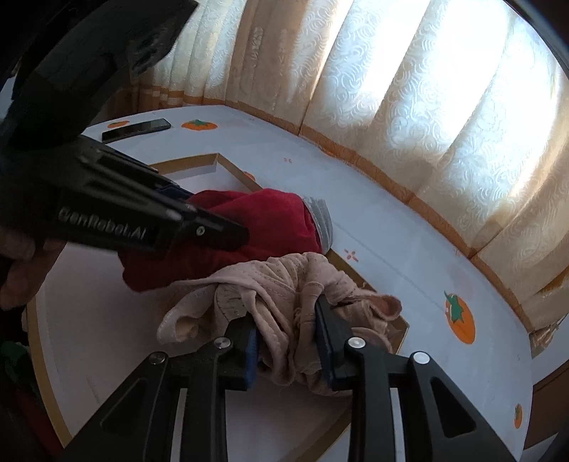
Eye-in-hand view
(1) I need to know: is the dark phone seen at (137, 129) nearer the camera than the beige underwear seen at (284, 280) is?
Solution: Nope
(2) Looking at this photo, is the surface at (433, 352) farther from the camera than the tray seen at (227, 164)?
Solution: Nope
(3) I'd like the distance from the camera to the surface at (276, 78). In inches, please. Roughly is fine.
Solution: I'd say 17 in.
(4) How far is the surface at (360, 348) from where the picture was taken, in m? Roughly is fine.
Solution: It's roughly 0.07 m from the lens.
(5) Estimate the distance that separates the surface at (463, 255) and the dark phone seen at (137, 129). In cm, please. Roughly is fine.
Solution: Somewhere around 72 cm.
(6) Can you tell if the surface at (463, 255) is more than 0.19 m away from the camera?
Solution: Yep
